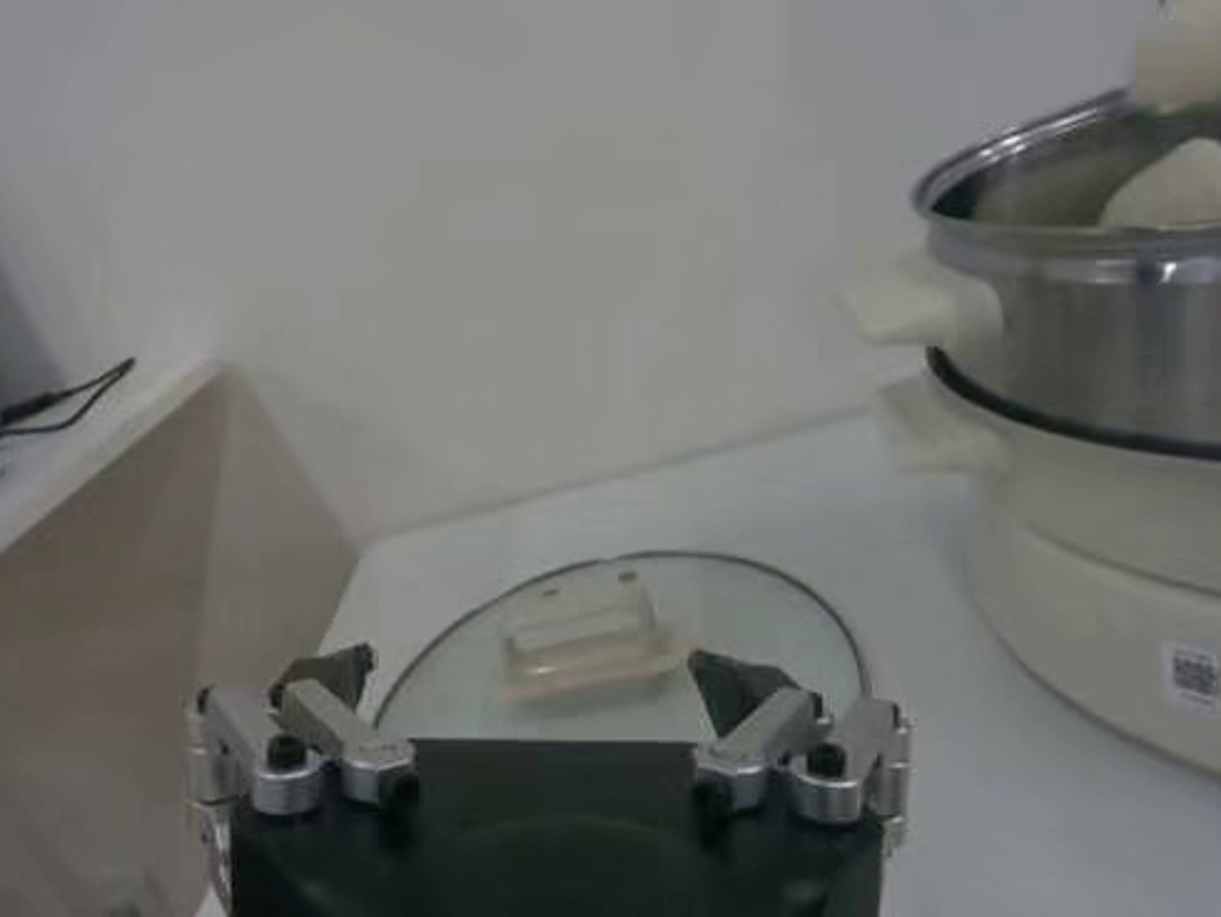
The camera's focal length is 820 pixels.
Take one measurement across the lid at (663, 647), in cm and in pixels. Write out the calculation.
Real size ~ 26.8 cm
Endpoints: (427, 647), (855, 647)
Apparent size = 855 - 427 = 428 px
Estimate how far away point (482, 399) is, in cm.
68.8
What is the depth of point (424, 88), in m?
0.596
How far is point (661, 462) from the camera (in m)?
0.687
